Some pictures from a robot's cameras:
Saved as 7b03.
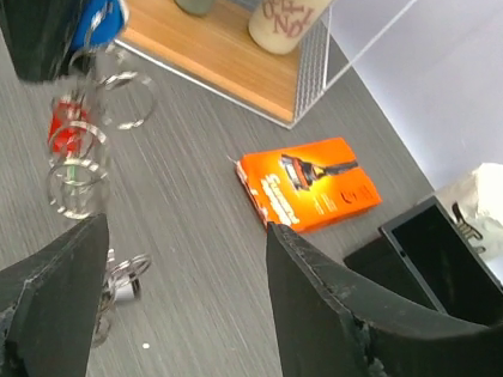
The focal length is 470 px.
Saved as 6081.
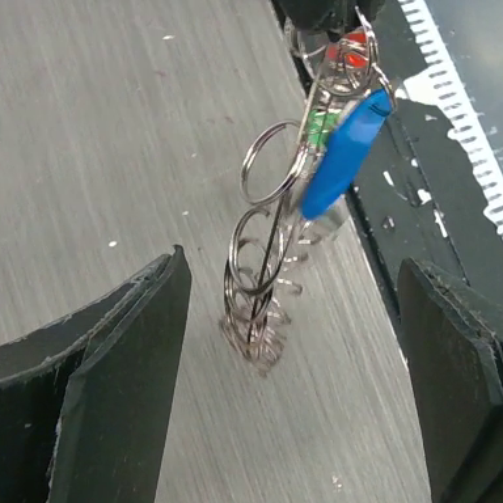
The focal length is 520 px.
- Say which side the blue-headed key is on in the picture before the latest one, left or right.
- Left
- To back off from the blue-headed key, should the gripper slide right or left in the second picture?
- Left
